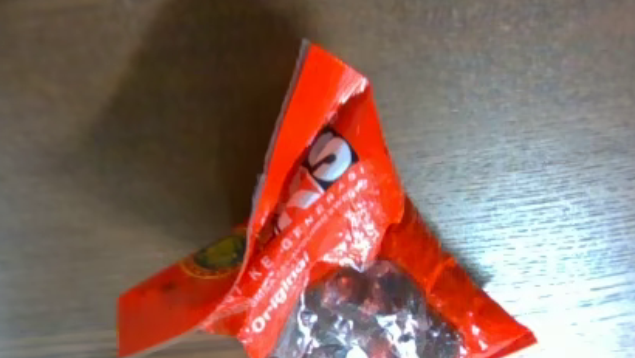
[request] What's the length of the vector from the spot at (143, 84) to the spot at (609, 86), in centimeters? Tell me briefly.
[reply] The straight-line distance between the spot at (143, 84) and the spot at (609, 86) is 17.2 cm.
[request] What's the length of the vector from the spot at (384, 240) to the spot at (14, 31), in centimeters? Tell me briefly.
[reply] The straight-line distance between the spot at (384, 240) and the spot at (14, 31) is 14.6 cm.
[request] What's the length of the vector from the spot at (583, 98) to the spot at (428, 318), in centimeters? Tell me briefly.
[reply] The straight-line distance between the spot at (583, 98) and the spot at (428, 318) is 10.2 cm.
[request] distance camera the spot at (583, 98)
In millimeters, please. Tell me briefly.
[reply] The spot at (583, 98) is at a depth of 196 mm.
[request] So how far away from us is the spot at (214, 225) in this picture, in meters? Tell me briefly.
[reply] The spot at (214, 225) lies at roughly 0.202 m from the camera.
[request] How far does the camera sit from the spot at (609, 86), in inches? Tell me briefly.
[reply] Along the camera's viewing axis, the spot at (609, 86) is 7.7 in out.
